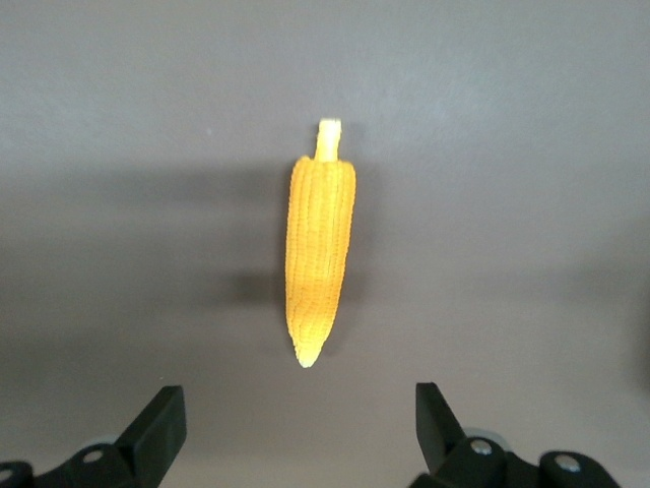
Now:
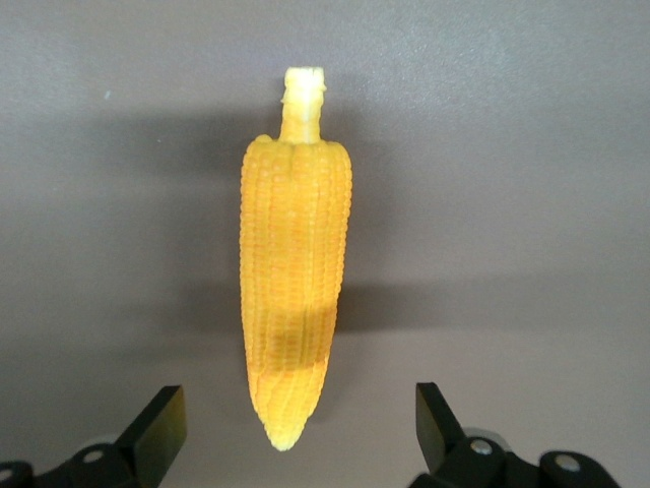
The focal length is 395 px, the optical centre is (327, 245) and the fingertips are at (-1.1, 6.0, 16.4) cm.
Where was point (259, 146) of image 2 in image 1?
[303, 162]
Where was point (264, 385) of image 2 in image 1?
[298, 312]
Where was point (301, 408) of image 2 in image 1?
[321, 329]
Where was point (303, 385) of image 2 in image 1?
[322, 312]
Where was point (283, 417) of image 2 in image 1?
[309, 335]
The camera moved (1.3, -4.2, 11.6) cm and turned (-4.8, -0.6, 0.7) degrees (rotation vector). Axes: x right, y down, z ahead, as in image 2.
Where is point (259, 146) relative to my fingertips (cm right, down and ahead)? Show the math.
Same point in image 1: (303, 162)
Lens distortion: small
Corrected for the turn = (303, 162) rotated by (4.8, 0.6, -0.7) degrees = (305, 127)
Shift in x = 305 − 259 = 46 px
Pixels from centre = 305 − 327 = -22 px
Depth = (focal length × move right − pixels from centre × move ahead) / shift = (395 × 1.3 − (-22) × 11.6) / 46 = (513.5 − (-255.2)) / 46 = 768.7 / 46 = 16.7 cm
Right of the camera = (x − centre x) × depth / focal length = (259 − 327) × 16.7 / 395 = -2.9 cm
Down from the camera = (y − centre y) × depth / focal length = (146 − 245) × 16.7 / 395 = -4.2 cm
Offset = (right, down, depth) − fingertips = (-2.9, -4.2, 16.7) − (-1.1, 6.0, 16.4) = (-1.8, -10.2, 0.3) cm
Between the fingers? no
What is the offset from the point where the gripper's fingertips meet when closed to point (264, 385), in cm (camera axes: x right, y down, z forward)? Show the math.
Same point in image 1: (298, 312)
Lens distortion: small
Corrected for the turn = (298, 312) rotated by (4.8, 0.6, -0.7) degrees = (303, 279)
Shift in y = 279 − 385 = -106 px
Pixels from centre = 279 − 245 = 34 px
Depth = (focal length × move down − pixels from centre × move ahead) / shift = (395 × (-4.2) − 34 × 11.6) / (-106) = (-1659 − 394.4) / (-106) = -2053.4 / (-106) = 19.4 cm
Right of the camera = (x − centre x) × depth / focal length = (264 − 327) × 19.4 / 395 = -3.1 cm
Down from the camera = (y − centre y) × depth / focal length = (385 − 245) × 19.4 / 395 = 6.9 cm
Offset = (right, down, depth) − fingertips = (-3.1, 6.9, 19.4) − (-1.1, 6.0, 16.4) = (-2.0, 0.9, 3.0) cm
Between the fingers? no
